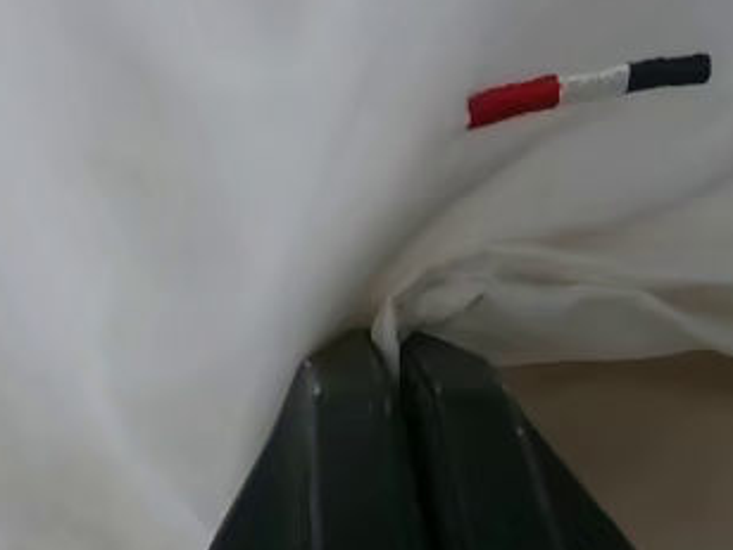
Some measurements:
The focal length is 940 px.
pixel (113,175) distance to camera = 0.11 meters
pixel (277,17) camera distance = 0.10 meters
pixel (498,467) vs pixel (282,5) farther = Pixel (282,5)
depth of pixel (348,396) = 0.08 meters
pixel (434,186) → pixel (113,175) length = 0.04 meters
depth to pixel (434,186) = 0.09 meters
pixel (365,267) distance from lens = 0.09 meters
